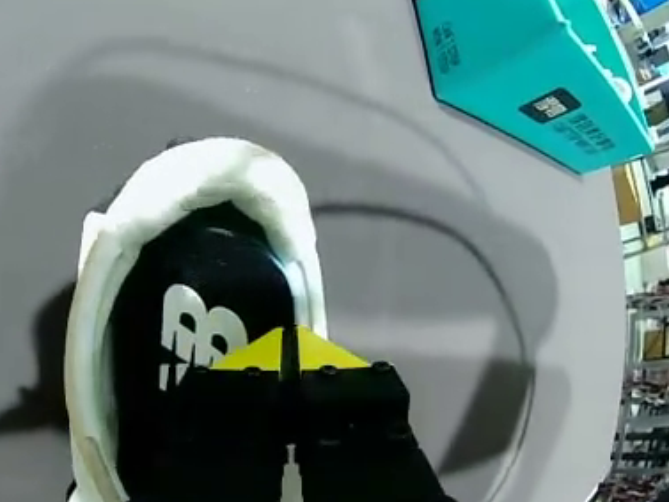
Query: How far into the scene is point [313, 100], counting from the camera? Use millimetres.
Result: about 238 mm
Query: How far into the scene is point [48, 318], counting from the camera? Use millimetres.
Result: about 140 mm
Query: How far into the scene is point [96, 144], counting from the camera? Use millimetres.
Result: about 160 mm
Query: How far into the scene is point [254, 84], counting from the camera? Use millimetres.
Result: about 215 mm
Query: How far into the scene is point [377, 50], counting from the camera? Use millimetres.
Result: about 281 mm
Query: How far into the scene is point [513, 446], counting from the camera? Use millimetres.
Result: about 329 mm
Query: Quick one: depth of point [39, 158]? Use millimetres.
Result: about 142 mm
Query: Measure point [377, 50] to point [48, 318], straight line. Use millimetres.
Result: about 301 mm
